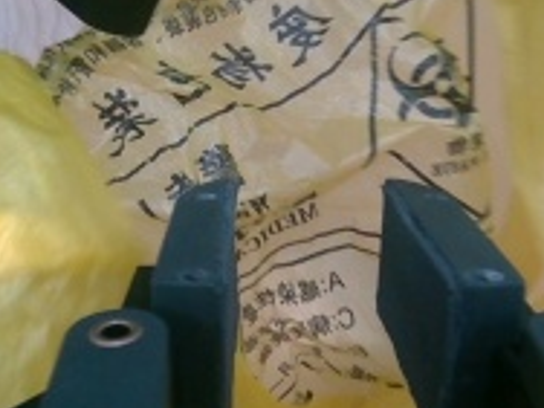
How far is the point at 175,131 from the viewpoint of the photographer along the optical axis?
6.35 inches

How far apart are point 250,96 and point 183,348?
9.7 cm

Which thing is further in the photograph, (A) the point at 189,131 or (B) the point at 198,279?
(A) the point at 189,131

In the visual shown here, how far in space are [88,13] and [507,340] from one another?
0.105m

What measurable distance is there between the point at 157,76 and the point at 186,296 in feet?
0.326

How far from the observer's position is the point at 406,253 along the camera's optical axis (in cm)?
9.2

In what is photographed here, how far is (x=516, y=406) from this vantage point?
76mm

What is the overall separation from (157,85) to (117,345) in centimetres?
10.6

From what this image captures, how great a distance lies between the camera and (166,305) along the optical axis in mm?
75

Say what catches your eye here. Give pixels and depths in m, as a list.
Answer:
- bag (313,82): 0.162 m

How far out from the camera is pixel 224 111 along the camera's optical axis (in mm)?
162

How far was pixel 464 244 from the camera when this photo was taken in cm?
8.4

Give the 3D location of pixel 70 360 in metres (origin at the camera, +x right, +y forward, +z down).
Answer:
(-0.021, 0.064, 0.016)

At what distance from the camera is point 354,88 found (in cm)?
16.2

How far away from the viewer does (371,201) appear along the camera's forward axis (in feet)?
0.549

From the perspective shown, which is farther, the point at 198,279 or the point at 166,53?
the point at 166,53

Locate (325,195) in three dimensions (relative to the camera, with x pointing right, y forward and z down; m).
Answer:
(0.014, 0.166, -0.002)

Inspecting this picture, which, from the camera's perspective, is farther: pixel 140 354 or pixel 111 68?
pixel 111 68
